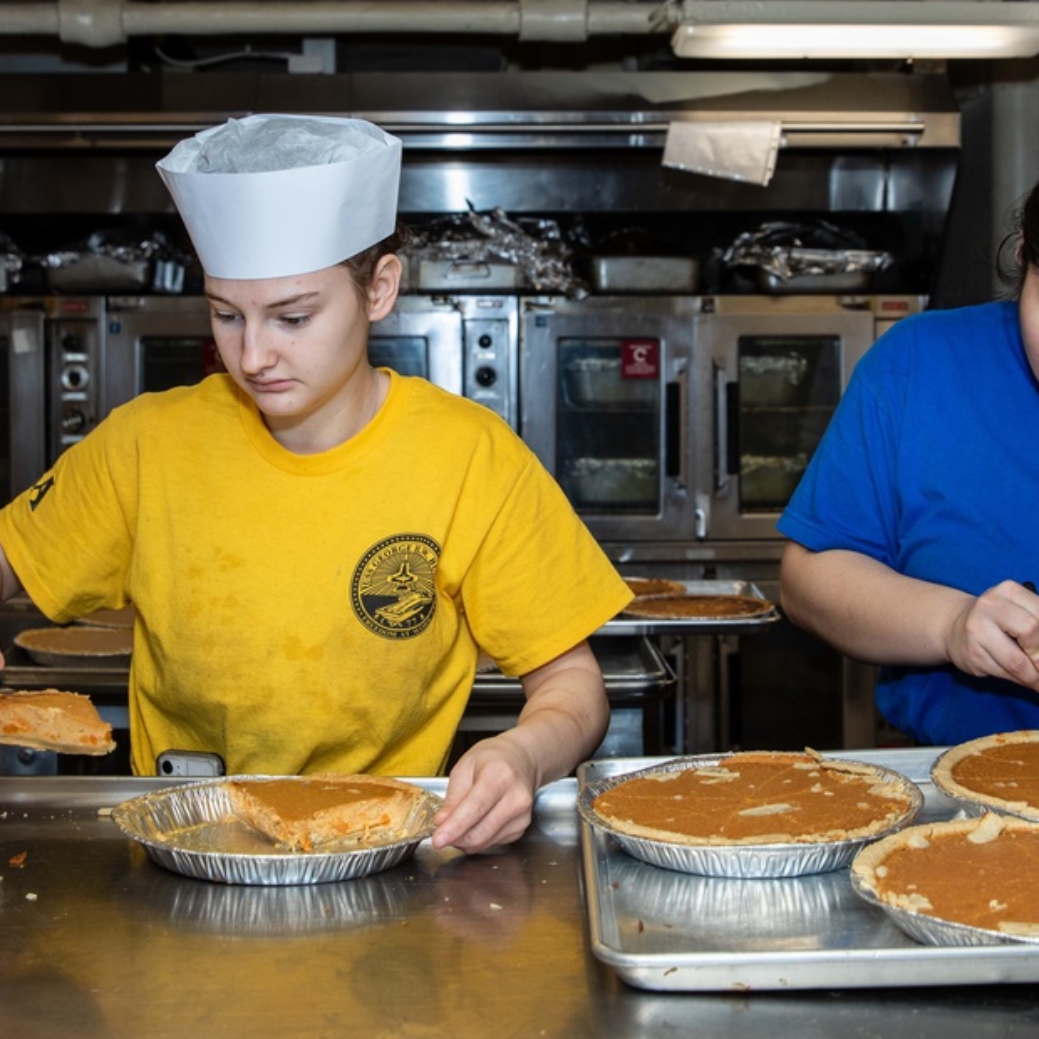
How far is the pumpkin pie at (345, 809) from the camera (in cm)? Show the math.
Edges: (235, 814), (439, 806)
Physical size ≈ 21.9 cm
Size in pixels = √((439 - 235)² + (814 - 806)²) = 204 px
Focal length ≈ 1440 px
Distance from the camera = focal length · physical size / size in pixels = 1440 · 21.9 / 204 = 154.6 cm
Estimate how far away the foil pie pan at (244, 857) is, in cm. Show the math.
Edges: (116, 826), (432, 826)
Physical size ≈ 32.9 cm
Size in pixels = 432 - 116 = 316 px
Distance from the camera = focal length · physical size / size in pixels = 1440 · 32.9 / 316 = 149.9 cm
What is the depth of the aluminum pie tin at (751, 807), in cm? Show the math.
Edges: (580, 814), (918, 814)
Physical size ≈ 32.9 cm
Size in pixels = 918 - 580 = 338 px
Distance from the camera = focal length · physical size / size in pixels = 1440 · 32.9 / 338 = 140.2 cm
